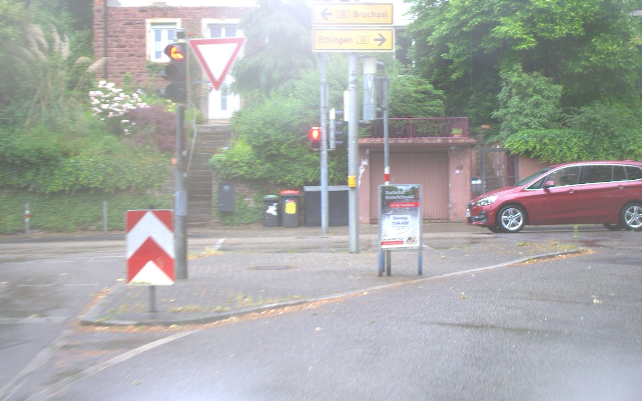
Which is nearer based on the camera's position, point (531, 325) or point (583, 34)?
point (531, 325)

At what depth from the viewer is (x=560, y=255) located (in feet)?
59.6

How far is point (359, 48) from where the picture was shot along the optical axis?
64.2 feet

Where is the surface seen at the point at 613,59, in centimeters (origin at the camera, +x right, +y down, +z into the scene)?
(894, -413, 3477)

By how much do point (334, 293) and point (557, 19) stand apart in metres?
23.0

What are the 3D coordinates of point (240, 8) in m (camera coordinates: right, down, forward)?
(-2.83, -6.73, 41.32)

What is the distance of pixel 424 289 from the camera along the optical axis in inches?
543

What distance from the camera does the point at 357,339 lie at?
10012 mm

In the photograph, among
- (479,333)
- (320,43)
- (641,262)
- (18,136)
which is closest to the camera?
(479,333)

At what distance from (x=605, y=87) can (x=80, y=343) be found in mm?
28014

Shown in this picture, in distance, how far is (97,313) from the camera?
11.5 metres

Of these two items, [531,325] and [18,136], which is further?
[18,136]

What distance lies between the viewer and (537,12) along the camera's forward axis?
113ft

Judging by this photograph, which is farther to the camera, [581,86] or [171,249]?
[581,86]

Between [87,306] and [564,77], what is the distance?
3266cm

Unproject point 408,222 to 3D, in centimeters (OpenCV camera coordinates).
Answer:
(124, 35, 1583)

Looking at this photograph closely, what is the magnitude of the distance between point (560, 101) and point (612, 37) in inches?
110

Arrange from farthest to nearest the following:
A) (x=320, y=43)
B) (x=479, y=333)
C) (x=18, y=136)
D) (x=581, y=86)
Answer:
(x=581, y=86) → (x=18, y=136) → (x=320, y=43) → (x=479, y=333)

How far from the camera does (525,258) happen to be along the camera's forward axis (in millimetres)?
17487

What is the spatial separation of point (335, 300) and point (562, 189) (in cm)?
1375

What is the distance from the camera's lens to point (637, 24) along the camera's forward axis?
115 feet

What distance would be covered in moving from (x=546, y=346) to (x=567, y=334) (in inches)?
30.0

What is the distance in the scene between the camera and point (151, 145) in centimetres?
3397
